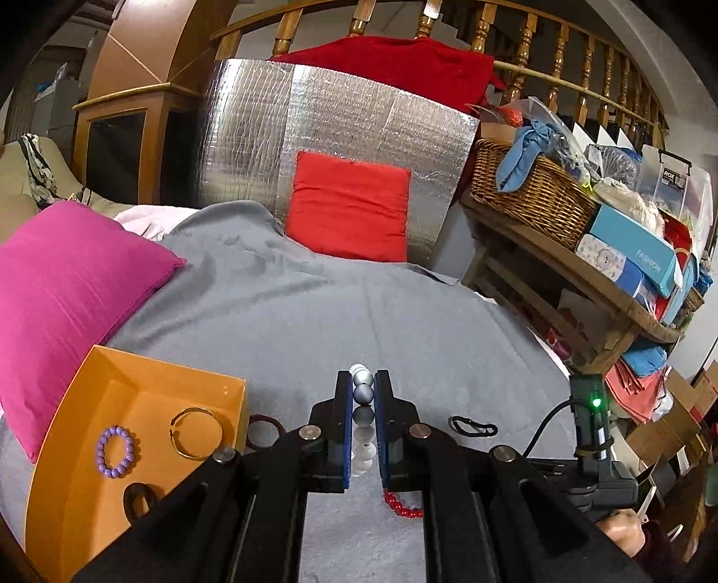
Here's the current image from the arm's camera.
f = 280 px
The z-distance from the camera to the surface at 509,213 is 71 centimetres.
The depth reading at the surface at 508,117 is 62 centimetres.
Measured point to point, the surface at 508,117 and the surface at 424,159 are 38 centimetres apart.
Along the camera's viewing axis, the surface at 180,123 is 63 centimetres out.
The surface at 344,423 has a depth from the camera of 8 centimetres.
